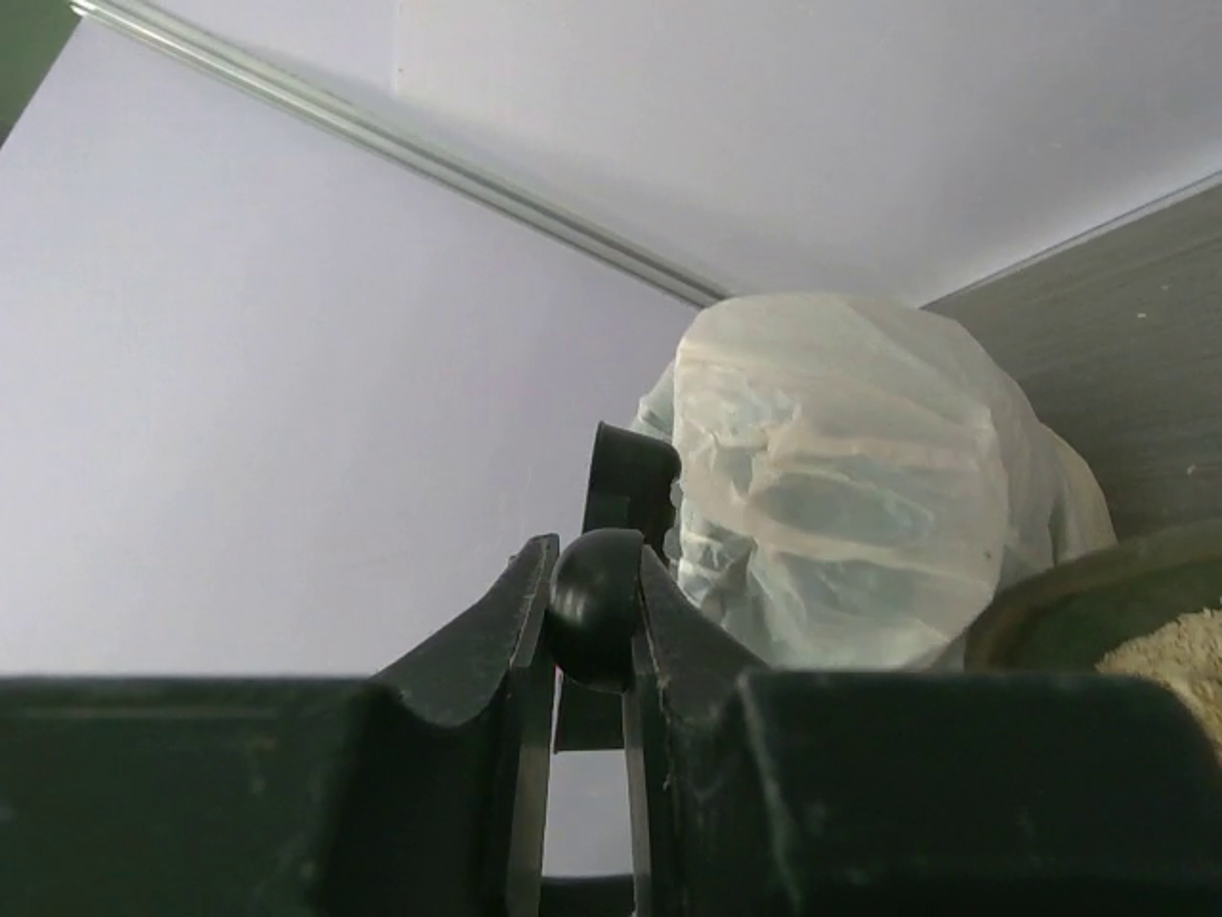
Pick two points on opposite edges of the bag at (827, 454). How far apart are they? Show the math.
Actual size ≈ 19.8 cm
Edge pixels: (714, 308), (963, 630)
Apparent size = √((963 - 714)² + (630 - 308)²) = 407 px
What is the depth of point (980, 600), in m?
0.312
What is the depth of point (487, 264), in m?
0.881
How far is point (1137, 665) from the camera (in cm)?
39.8
